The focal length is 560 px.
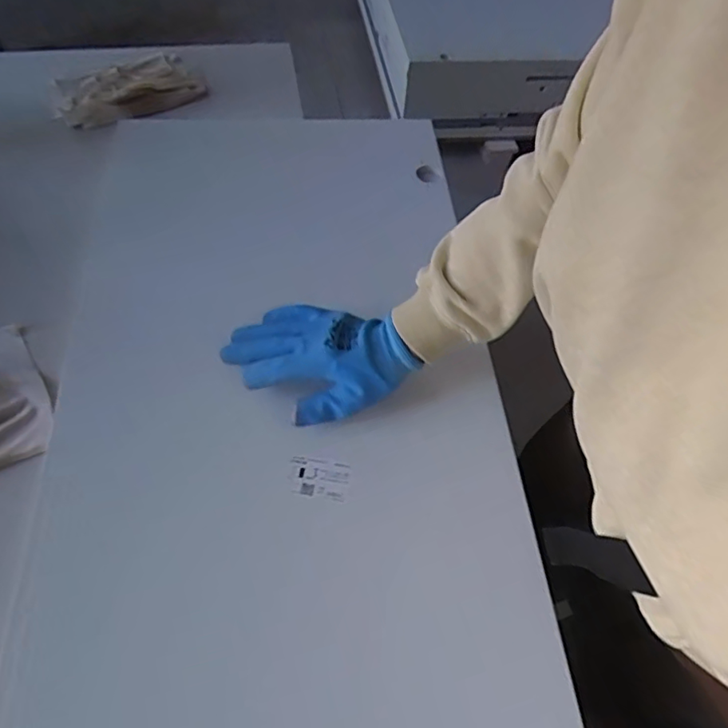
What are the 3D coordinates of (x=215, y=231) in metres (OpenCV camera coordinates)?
(-0.264, -0.236, 1.005)

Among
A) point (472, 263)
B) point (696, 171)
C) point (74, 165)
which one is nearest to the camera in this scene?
point (696, 171)

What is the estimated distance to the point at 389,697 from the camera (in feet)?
2.311

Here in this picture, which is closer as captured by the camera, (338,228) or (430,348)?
(430,348)

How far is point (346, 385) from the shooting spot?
20.18 inches

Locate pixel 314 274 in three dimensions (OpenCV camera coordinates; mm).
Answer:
(-108, -195, 1225)

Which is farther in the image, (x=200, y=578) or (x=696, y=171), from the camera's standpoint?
(x=200, y=578)

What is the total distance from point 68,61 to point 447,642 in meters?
1.060

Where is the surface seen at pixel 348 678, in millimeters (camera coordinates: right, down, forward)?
(-19, 392, 703)

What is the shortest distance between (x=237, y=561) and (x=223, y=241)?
58.6 cm

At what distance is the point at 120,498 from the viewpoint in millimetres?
642

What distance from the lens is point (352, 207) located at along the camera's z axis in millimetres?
1106

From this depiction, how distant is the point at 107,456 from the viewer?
0.626m

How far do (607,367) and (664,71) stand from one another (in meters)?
0.131

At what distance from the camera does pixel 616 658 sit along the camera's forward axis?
0.613m

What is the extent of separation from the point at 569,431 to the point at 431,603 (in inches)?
10.96

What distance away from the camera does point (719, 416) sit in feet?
0.795

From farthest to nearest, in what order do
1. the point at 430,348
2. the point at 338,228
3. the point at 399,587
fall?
the point at 338,228, the point at 399,587, the point at 430,348

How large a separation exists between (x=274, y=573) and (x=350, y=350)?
34.2 cm

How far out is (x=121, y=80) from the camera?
0.833 m

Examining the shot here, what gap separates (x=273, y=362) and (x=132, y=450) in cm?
22.6

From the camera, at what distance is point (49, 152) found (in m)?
0.784

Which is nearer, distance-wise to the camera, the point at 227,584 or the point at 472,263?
the point at 472,263
